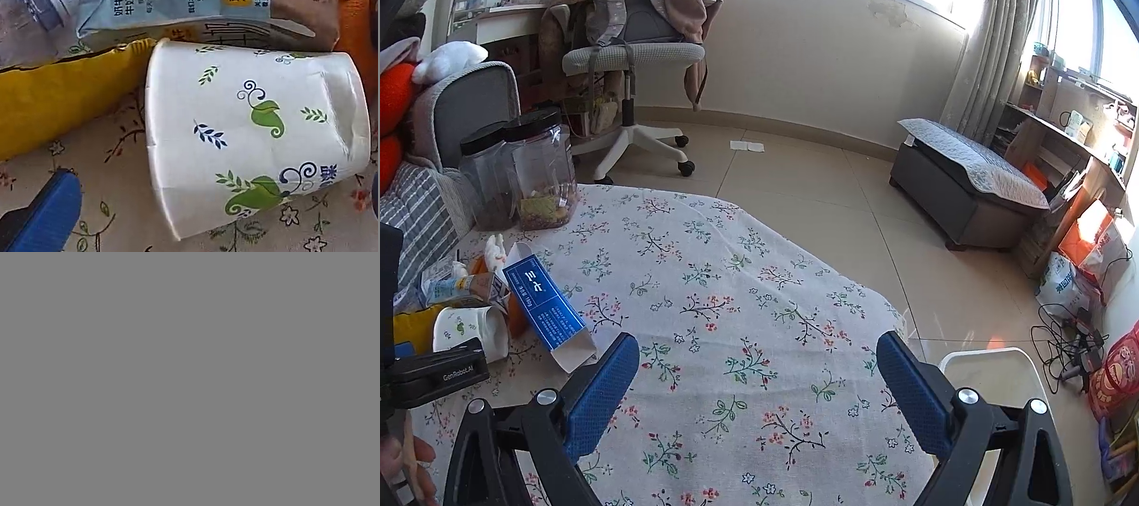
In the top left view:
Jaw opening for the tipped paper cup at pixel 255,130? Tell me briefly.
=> 0.08 m, roughly.
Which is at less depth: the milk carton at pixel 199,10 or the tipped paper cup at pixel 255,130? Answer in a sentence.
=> The tipped paper cup is the nearer one.
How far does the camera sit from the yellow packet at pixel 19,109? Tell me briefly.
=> 0.13 m from the camera.
